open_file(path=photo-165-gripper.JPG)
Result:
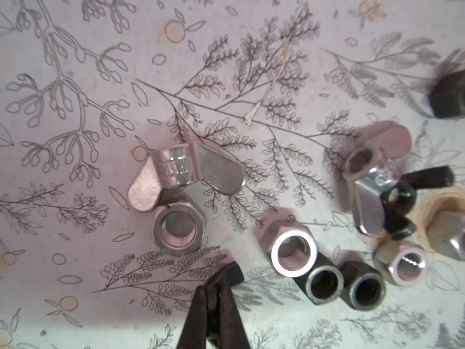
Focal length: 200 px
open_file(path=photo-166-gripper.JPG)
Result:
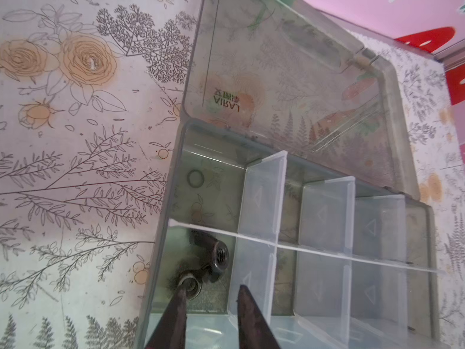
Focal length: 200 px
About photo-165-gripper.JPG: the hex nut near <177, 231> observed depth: 0.097 meters
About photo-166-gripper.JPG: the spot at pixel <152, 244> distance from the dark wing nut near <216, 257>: 0.053 meters
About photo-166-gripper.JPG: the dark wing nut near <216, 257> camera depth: 0.147 meters
